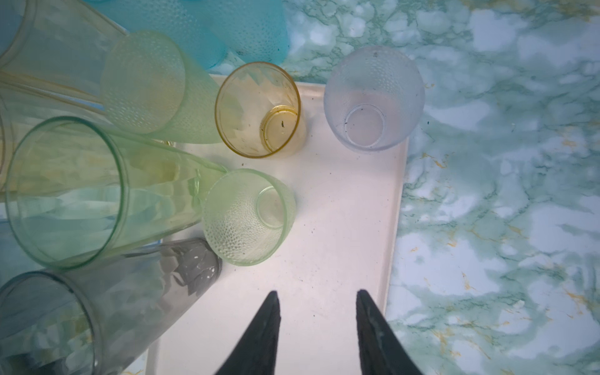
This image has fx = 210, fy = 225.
1. When you look at this photo, can you tell me which of the two, the surface at (316, 72) or the surface at (262, 68), is positioned farther away from the camera that took it?
1. the surface at (262, 68)
2. the surface at (316, 72)
2.
2. When you look at this photo, can you tell me which of the two, the surface at (153, 357) or the surface at (560, 192), is positioned farther away from the camera that took it?
1. the surface at (153, 357)
2. the surface at (560, 192)
1.
3. What's the range from the camera to the surface at (444, 285)?
1. 22.2 cm
2. 52.2 cm
3. 14.5 cm
4. 34.1 cm
1.
4. What is the distance between the camera and the surface at (257, 218)?
1. 14.1 cm
2. 24.4 cm
2.
5. Find the distance between the surface at (492, 259) and the camera.
1. 14.0 cm
2. 21.7 cm
2.
6. distance from the surface at (444, 285) to the surface at (492, 259)?
1. 10.0 cm
2. 5.4 cm
3. 34.0 cm
4. 18.4 cm
2.
